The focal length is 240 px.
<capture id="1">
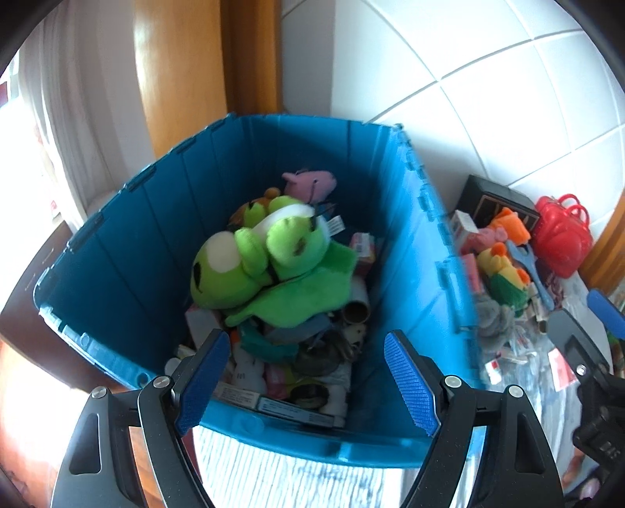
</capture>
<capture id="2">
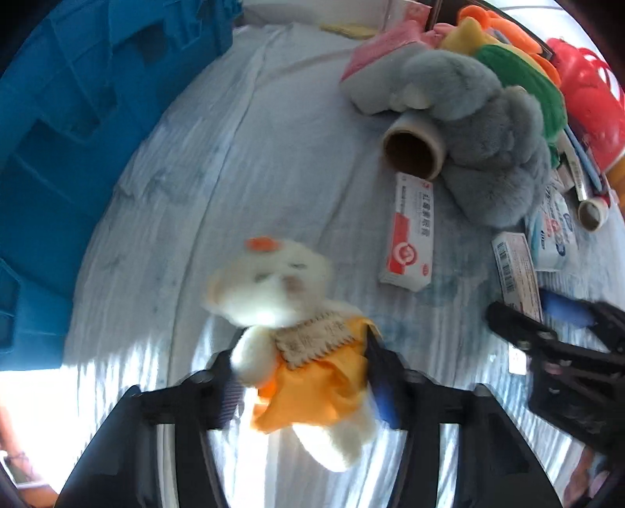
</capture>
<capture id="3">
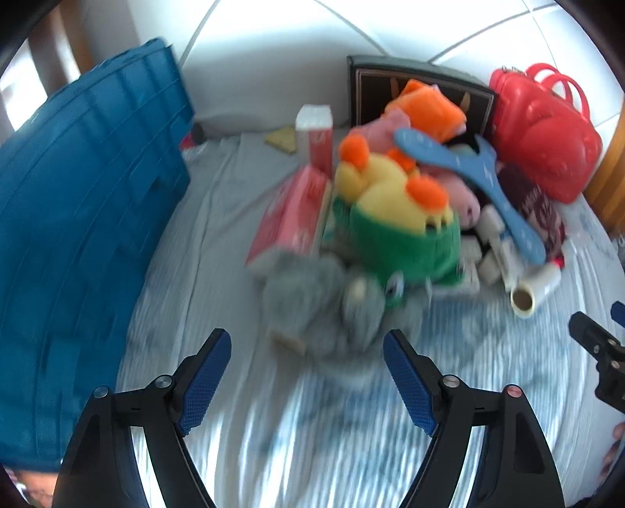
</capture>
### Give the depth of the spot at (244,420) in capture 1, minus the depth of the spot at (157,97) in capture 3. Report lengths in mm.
-128 millimeters.

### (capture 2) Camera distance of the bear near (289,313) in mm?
92 millimeters.

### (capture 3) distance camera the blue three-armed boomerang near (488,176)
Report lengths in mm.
258 millimeters.

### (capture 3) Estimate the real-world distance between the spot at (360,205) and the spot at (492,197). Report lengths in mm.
217 millimeters.

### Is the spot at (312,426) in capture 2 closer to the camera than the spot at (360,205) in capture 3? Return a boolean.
True

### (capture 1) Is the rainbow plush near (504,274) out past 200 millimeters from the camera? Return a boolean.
True

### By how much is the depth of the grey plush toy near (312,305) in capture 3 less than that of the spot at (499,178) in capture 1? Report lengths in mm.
401 millimeters.

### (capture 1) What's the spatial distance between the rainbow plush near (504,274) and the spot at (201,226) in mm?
658 millimeters.

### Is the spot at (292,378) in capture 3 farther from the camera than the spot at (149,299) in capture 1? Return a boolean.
False

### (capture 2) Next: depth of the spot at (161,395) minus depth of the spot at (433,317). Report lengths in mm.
-56 millimeters.

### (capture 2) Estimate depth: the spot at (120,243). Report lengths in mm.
135 millimeters.

